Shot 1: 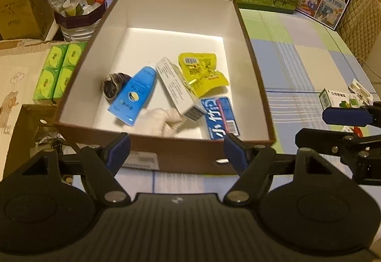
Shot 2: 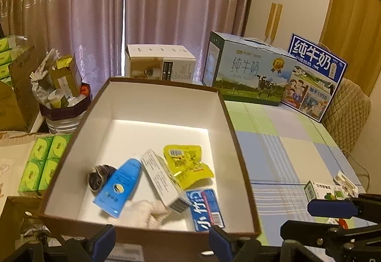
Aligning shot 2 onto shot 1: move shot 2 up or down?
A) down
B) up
B

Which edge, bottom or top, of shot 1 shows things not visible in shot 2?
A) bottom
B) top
A

